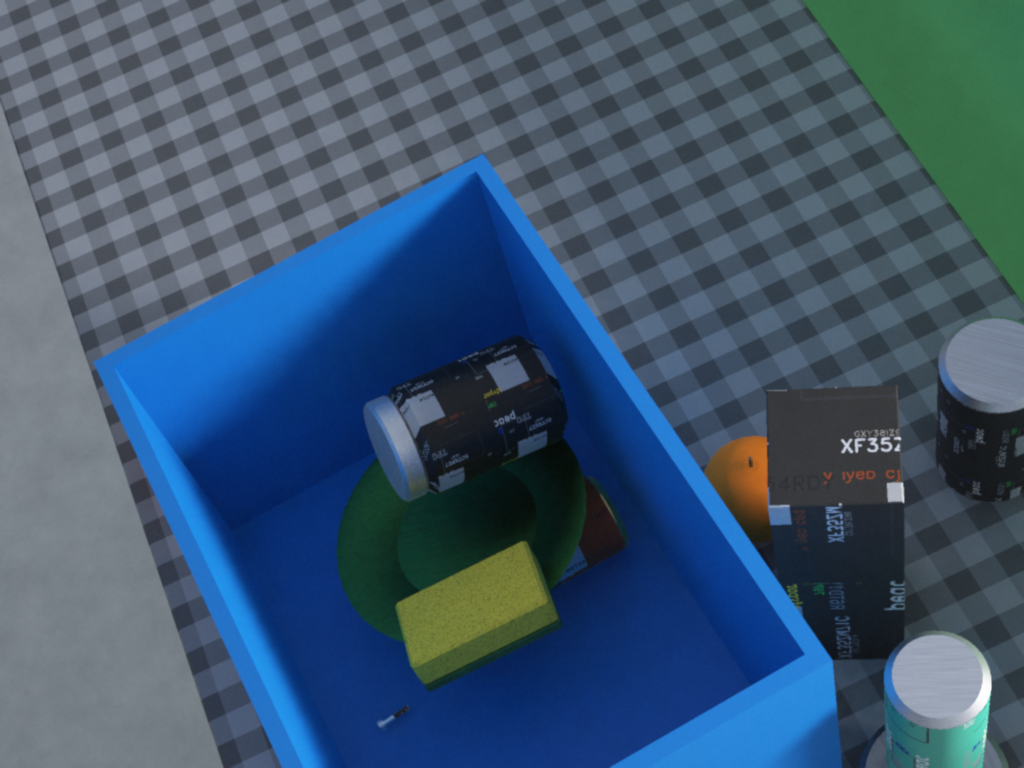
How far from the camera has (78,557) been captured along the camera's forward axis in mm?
2360

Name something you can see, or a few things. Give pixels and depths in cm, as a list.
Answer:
- can (936, 702): 90.2 cm
- jar (466, 418): 105.5 cm

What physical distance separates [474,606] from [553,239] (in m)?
0.36

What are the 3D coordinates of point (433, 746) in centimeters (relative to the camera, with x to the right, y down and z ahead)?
(-4.9, 22.5, 111.8)

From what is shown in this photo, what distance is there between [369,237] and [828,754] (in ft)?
1.30

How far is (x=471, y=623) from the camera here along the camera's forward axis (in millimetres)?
1030

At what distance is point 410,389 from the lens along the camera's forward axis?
1065mm

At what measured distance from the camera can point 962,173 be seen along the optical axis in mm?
1479

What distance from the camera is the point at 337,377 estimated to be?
115.3cm

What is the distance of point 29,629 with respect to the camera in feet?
7.60

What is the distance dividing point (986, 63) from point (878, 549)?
0.51 metres

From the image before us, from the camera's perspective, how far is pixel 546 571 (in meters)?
1.07

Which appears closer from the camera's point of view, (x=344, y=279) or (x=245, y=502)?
(x=344, y=279)

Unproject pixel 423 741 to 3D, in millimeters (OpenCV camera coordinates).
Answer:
(-55, 223, 1120)

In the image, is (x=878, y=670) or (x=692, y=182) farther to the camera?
(x=692, y=182)

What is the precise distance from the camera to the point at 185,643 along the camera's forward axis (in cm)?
119.0

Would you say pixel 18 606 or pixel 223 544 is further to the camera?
pixel 18 606

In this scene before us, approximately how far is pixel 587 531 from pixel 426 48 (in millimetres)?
482
